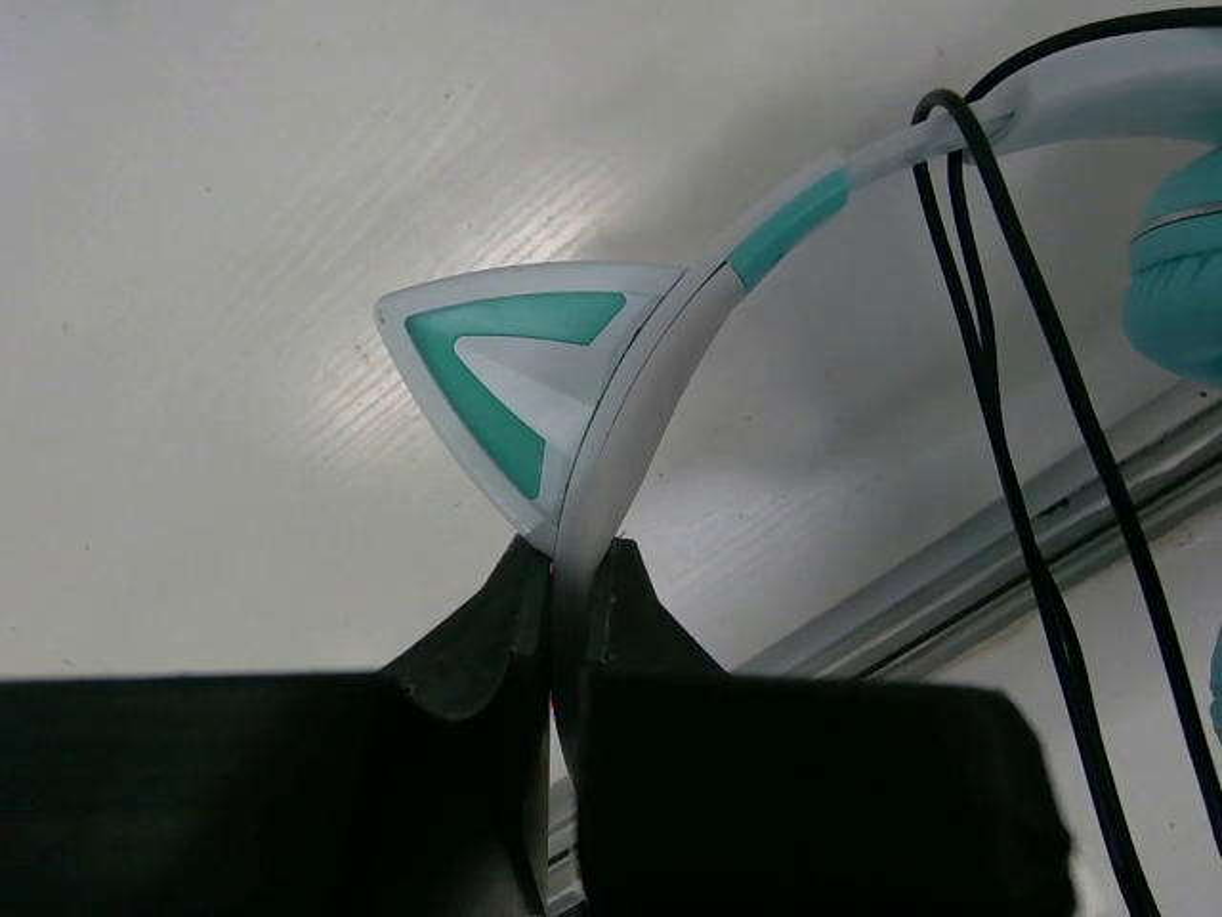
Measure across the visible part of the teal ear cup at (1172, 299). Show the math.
Real span ≈ 3.6 cm
Edge pixels: (1172, 174), (1172, 371)
Apparent span = 371 − 174 = 197 px
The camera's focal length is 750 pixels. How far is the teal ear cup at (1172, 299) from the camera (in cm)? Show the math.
Distance from the camera = focal length × real span ÷ apparent span = 750 × 3.6 ÷ 197 = 13.7 cm
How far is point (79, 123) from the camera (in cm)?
24.7
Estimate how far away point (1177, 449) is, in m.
0.26
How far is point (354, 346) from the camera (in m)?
0.27
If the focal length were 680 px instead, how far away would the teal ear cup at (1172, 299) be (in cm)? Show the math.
Distance from the camera = focal length × real span ÷ apparent span = 680 × 3.6 ÷ 197 = 12.4 cm
